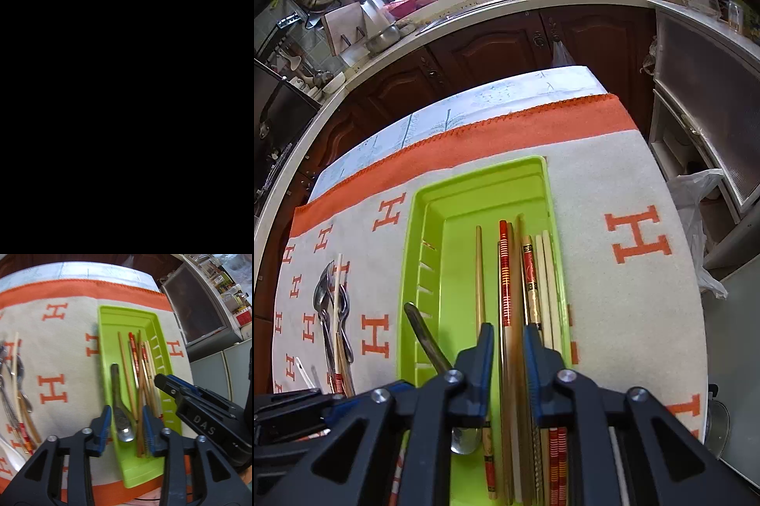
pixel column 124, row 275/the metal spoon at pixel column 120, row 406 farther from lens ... pixel column 124, row 275
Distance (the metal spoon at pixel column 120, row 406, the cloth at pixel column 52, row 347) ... 142 mm
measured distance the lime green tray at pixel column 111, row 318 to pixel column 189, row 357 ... 600 mm
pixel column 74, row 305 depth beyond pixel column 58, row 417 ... 34 mm
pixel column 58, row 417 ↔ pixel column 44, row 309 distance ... 198 mm
